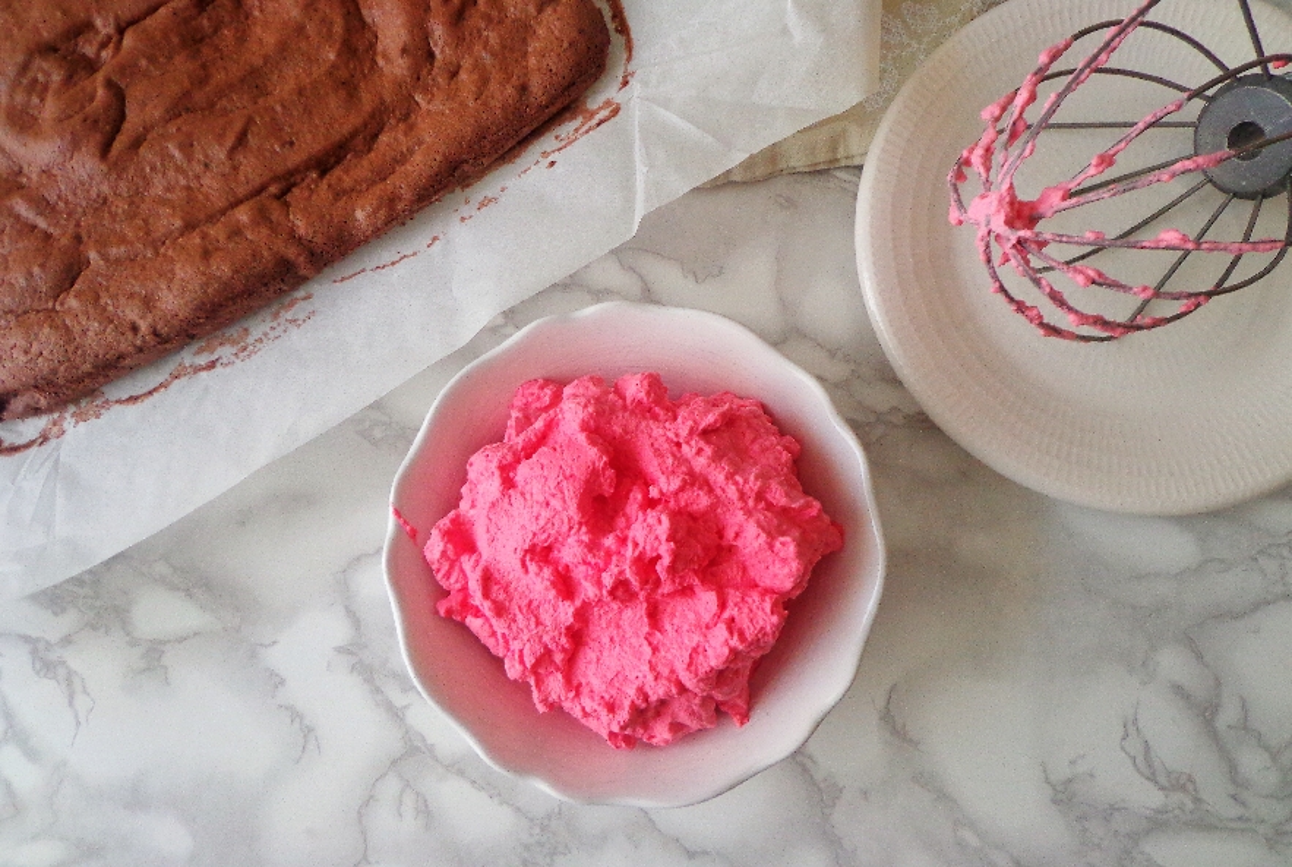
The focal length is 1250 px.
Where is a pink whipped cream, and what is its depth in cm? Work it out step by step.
Pixel: (632, 552)
Opposite edges: (427, 561), (840, 544)
Size in the image = √((840 - 427)² + (561 - 544)²) = 413 px
True size ≈ 12.1 cm
Distance = focal length · true size / size in the image = 1250 · 12.1 / 413 = 36.6 cm
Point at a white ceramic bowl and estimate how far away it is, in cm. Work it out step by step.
Pixel: (780, 671)
Opposite edges: (635, 803), (640, 306)
Size in the image = √((640 - 635)² + (803 - 306)²) = 497 px
True size ≈ 15.1 cm
Distance = focal length · true size / size in the image = 1250 · 15.1 / 497 = 38.0 cm
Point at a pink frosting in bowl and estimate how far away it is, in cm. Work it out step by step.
Pixel: (705, 693)
Opposite edges: (583, 311), (679, 803)
Size in the image = √((679 - 583)² + (803 - 311)²) = 501 px
True size ≈ 15.2 cm
Distance = focal length · true size / size in the image = 1250 · 15.2 / 501 = 37.9 cm
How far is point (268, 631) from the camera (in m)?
0.44
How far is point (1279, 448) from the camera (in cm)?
39.4
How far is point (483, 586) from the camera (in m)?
0.37
